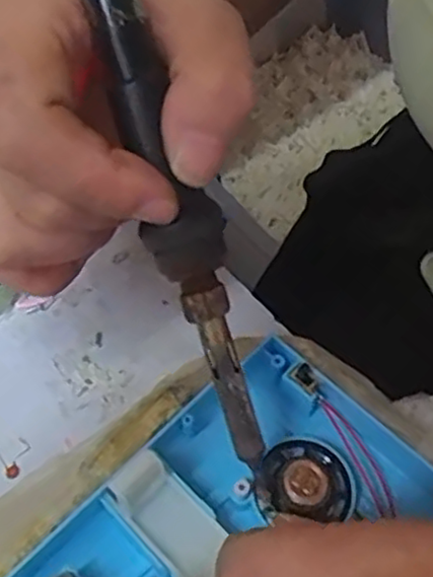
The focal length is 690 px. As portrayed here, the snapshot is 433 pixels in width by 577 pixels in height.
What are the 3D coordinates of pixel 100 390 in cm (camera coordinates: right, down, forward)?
(-4.4, 3.8, 26.6)

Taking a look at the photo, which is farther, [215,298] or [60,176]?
[215,298]

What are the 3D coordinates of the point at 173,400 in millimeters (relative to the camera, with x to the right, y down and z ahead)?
(-13, 34, 220)

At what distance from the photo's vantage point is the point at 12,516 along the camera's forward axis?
206 mm

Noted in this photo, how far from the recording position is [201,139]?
0.170m

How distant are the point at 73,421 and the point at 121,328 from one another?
40mm

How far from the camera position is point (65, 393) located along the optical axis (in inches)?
10.46

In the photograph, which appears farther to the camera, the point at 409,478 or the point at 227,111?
the point at 409,478

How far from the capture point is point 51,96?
0.154 m

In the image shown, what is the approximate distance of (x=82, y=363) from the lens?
272 mm

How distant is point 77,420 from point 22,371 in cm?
3.0

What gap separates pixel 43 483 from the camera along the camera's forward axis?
8.34 inches

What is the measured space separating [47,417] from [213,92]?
0.481 feet

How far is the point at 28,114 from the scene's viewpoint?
15.2cm

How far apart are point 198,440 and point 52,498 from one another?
0.153 feet

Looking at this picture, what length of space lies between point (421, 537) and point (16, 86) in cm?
13.0

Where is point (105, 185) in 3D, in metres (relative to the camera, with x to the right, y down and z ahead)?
(-0.026, -0.025, 0.161)

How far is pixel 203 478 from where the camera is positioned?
22.0cm

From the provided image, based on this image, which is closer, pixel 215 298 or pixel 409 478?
pixel 215 298

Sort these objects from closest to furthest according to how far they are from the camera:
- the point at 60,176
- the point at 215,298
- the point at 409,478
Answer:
the point at 60,176 < the point at 215,298 < the point at 409,478

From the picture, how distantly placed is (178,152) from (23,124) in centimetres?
3.9

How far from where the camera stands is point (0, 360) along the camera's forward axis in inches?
10.76

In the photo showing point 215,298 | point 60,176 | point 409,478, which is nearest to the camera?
point 60,176
